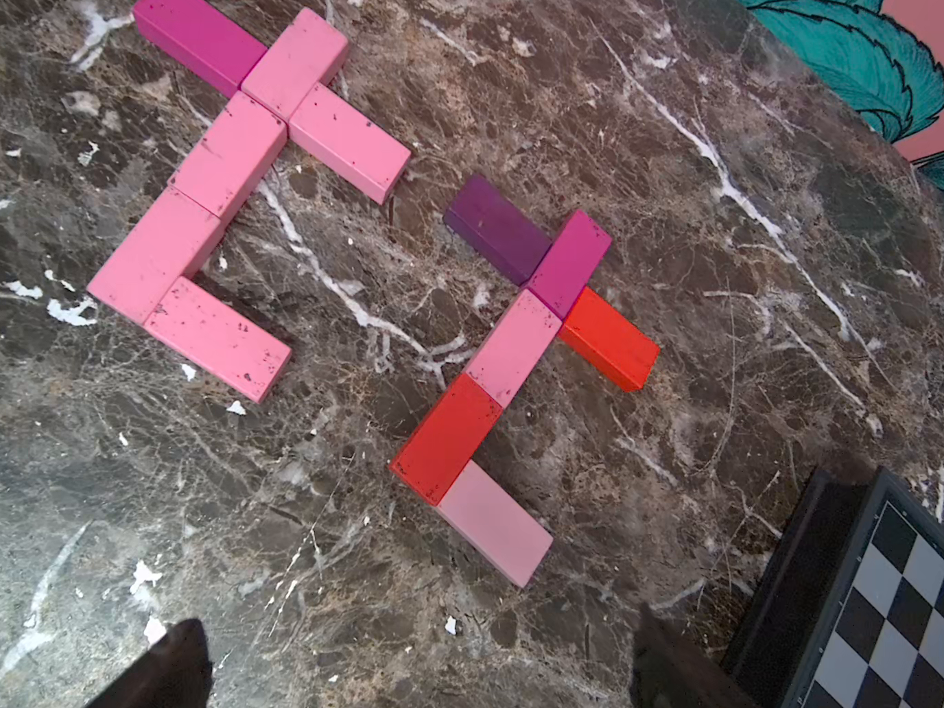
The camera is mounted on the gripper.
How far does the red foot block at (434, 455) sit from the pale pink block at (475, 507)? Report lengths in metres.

0.03 m

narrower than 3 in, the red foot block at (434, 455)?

yes

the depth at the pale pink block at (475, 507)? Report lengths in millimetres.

237 mm

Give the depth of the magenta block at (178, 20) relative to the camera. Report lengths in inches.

9 in

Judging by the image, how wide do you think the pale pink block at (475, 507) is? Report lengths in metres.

0.03 m

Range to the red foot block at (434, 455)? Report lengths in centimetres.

24 cm

